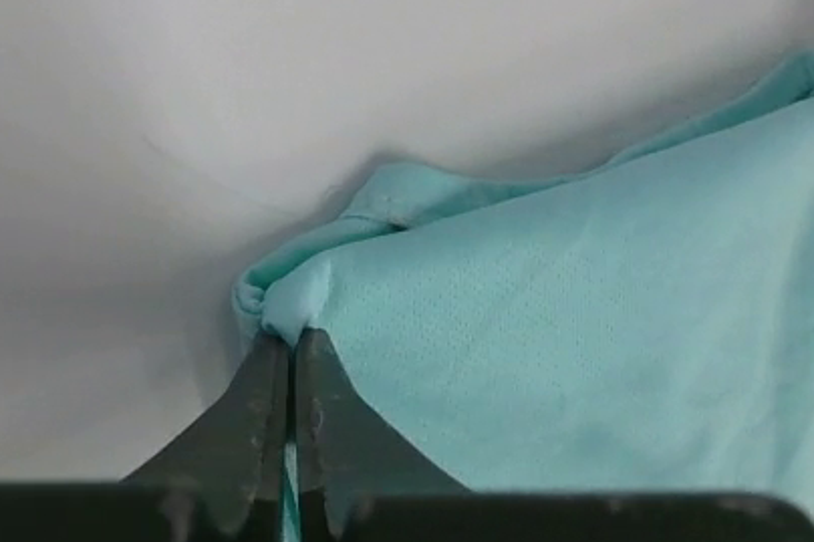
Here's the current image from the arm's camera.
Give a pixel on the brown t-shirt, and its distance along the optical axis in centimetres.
I'd need a view that shows the brown t-shirt, and this one doesn't.
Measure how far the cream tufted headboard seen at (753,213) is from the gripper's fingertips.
I don't see any cream tufted headboard in this image.
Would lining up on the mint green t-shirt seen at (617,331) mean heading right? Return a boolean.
true
